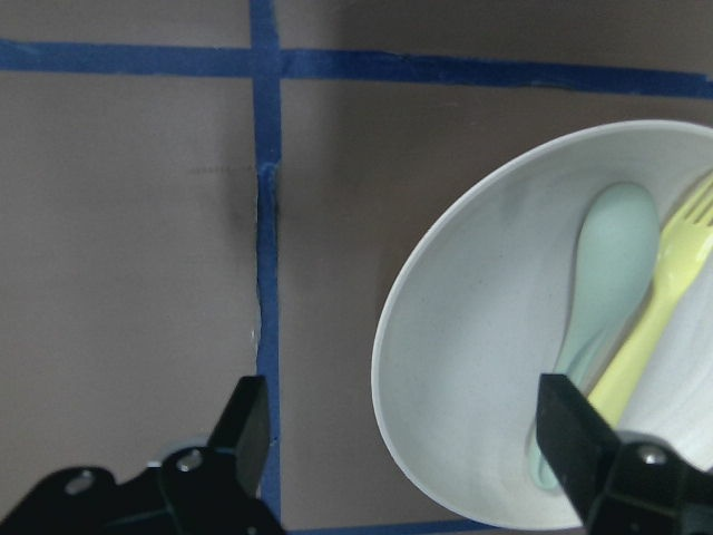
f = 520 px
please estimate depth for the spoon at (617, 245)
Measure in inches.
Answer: 8
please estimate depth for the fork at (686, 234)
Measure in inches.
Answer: 9
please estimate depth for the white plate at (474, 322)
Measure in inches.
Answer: 10
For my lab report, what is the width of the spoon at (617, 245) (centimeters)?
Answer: 3
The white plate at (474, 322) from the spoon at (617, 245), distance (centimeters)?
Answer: 7
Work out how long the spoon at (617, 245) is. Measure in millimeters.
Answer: 96
